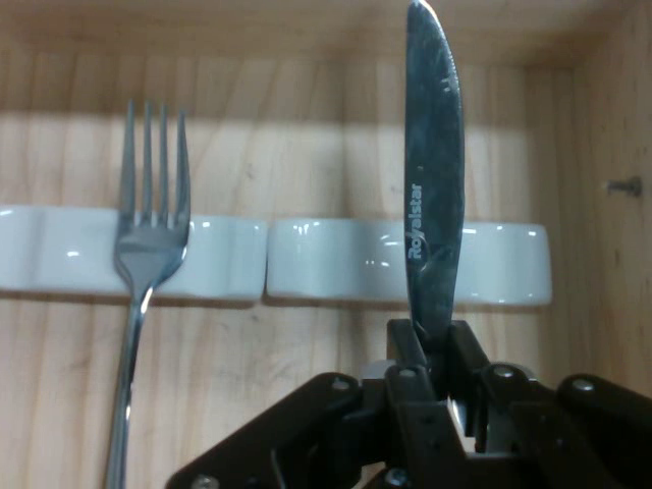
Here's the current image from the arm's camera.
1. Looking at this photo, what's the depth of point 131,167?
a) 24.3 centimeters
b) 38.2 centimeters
a
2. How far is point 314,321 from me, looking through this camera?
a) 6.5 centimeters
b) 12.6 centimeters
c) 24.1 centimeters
c
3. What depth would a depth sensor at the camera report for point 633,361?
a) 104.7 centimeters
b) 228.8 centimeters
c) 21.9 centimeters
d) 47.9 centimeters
c
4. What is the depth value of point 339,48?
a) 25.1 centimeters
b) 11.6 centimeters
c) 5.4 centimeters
a
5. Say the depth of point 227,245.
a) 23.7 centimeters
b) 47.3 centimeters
a
